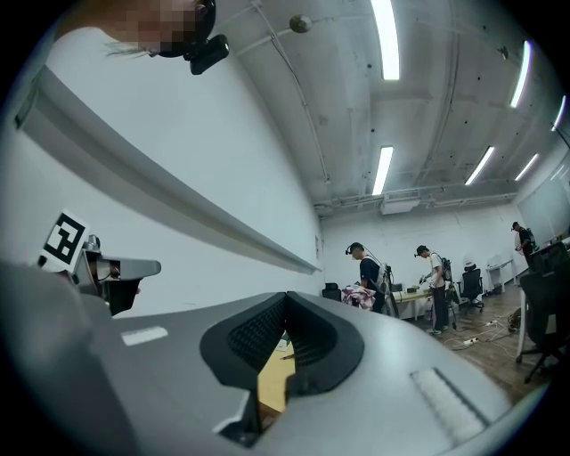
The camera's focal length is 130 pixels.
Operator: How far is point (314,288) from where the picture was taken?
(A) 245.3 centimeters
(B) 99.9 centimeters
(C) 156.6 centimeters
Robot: (A) 245.3 centimeters
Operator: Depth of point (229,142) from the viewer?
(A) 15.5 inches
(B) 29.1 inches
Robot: (B) 29.1 inches
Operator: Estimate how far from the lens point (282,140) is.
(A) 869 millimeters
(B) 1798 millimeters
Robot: (B) 1798 millimeters
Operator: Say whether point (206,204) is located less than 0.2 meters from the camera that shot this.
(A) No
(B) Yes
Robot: (A) No
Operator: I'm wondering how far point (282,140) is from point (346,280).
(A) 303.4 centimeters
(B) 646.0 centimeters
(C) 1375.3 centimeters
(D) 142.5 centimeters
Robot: (A) 303.4 centimeters
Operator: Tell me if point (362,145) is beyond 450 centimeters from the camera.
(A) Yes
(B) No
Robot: (B) No
